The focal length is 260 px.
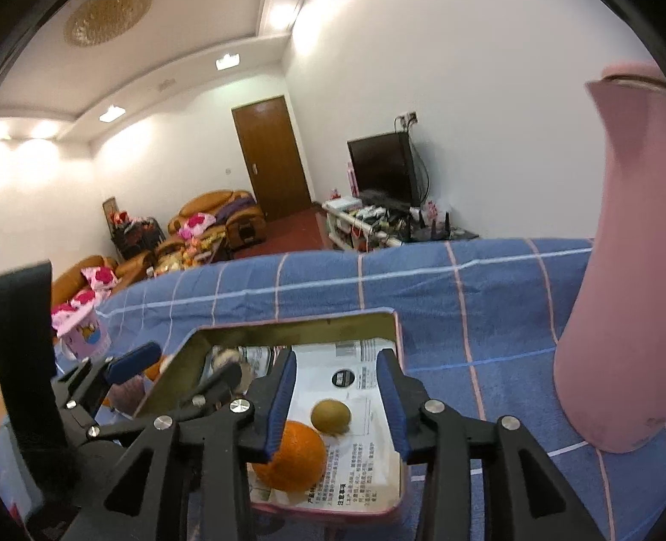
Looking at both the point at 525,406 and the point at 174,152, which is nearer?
the point at 525,406

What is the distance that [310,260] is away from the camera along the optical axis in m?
0.277

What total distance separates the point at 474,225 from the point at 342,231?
120.4 centimetres

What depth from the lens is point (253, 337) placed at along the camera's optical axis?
0.234m

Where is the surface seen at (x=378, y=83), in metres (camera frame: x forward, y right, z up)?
(1.451, 0.303, 1.292)

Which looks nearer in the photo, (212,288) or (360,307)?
(360,307)

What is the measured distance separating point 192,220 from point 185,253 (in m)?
1.553

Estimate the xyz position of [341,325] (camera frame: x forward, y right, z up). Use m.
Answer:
(0.211, 0.007, -0.045)

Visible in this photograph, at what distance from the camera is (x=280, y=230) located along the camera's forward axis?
143.47 inches

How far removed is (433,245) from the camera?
24.4 centimetres

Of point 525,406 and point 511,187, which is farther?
point 511,187

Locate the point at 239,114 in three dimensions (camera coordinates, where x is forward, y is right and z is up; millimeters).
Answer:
(3512, -1496, 2549)

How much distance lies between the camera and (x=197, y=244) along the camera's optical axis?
1985mm

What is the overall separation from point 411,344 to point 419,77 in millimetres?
1465

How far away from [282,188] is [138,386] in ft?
14.055

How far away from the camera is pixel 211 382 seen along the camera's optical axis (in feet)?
0.397

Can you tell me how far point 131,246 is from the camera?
10.163 ft

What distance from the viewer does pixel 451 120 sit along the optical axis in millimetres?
1038

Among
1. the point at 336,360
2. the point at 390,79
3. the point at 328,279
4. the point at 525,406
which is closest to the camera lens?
the point at 525,406

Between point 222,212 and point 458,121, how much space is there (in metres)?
3.105

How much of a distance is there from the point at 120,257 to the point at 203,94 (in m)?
2.936

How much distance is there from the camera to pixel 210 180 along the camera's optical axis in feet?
12.166

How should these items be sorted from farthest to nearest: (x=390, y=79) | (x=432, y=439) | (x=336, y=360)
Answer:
1. (x=390, y=79)
2. (x=336, y=360)
3. (x=432, y=439)
